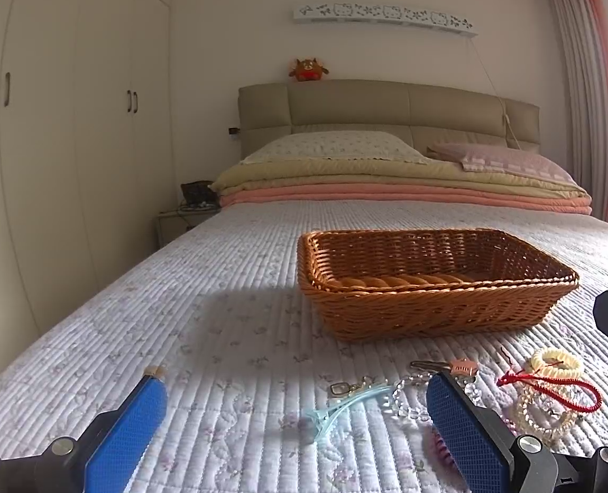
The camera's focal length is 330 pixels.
- The light blue clip seen at (340, 408) — depth (centimetres)? Number only.
= 19.5
- depth of pixel (313, 380)
[centimetres] Number only.
= 23.0
- Which one is farther, camera-wise: the brown wicker basket seen at (435, 302) or pixel (259, 252)?
= pixel (259, 252)
- How far is pixel (95, 349) from where the picture was taken (centimetres)? Number only.
= 26.8
- Guess how far pixel (250, 108) is from the lens. [centimetres] Number only.
= 174.4
- Tell me the distance between the camera and pixel (250, 58). [centimetres] Number only.
= 179.0
